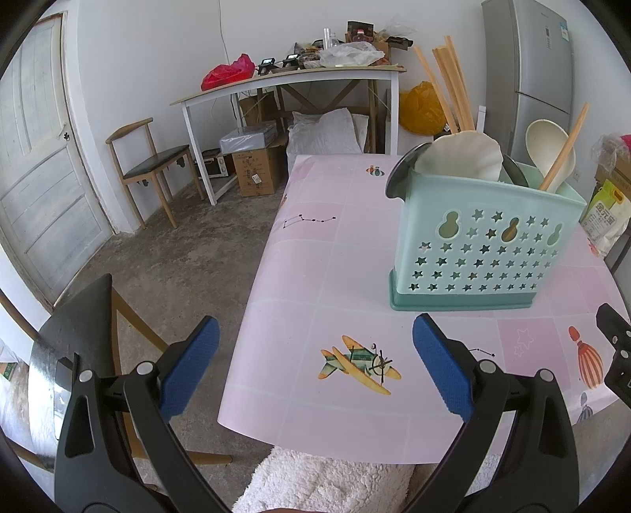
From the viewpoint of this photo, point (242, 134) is one hundred twenty-four centimetres away.
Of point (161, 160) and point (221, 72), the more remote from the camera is point (161, 160).
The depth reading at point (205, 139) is one hundred eighty centimetres.
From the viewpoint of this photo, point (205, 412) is fifty-three centimetres away.
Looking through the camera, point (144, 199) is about one hundred thirty-five centimetres away.
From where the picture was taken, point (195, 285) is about ninety-two centimetres away.
